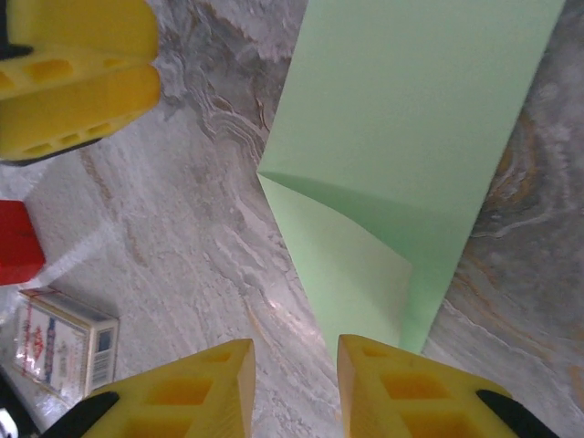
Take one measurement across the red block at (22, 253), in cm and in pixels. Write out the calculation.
Actual span ≈ 6.3 cm
Endpoints: (22, 203), (22, 282)
Span in the image = 282 − 203 = 79 px
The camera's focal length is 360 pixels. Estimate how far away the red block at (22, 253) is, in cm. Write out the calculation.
Distance = focal length × actual span / span in the image = 360 × 6.3 / 79 = 28.7 cm
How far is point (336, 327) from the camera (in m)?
0.160
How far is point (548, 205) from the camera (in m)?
0.123
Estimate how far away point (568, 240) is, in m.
0.121
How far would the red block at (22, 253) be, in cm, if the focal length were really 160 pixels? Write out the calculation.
Distance = focal length × actual span / span in the image = 160 × 6.3 / 79 = 12.8 cm
